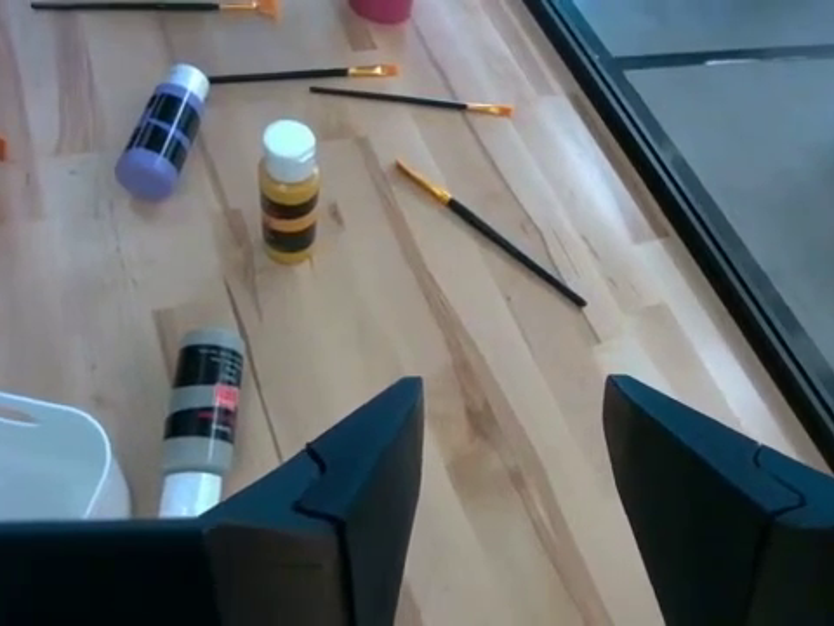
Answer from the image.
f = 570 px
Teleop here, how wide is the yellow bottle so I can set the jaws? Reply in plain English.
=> roughly 3.1 cm
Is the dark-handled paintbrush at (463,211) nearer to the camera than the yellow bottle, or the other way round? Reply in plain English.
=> It looks like the yellow bottle is nearer.
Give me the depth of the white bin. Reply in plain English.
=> The depth is 26.9 cm.
